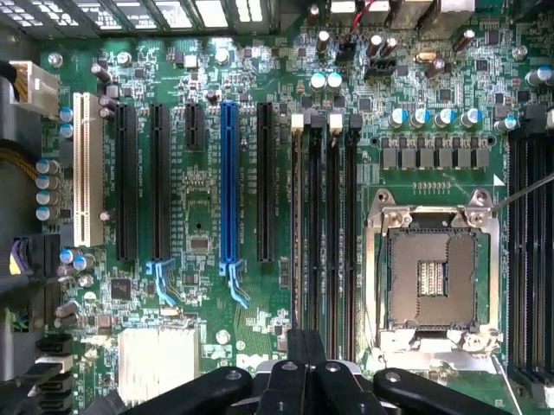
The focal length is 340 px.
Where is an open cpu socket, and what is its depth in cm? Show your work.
Position in the image: (430, 277)
Edges: (431, 206), (431, 369)
Span in pixels = 369 - 206 = 163 px
Physical span ≈ 9.5 cm
Depth = focal length · physical span / span in pixels = 340 · 9.5 / 163 = 19.8 cm
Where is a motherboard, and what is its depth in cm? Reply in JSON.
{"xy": [200, 216], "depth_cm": 20.2}
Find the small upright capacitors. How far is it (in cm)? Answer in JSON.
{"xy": [420, 116], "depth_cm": 18.8}
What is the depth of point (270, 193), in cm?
19.6
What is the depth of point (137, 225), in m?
0.202
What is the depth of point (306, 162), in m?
0.199
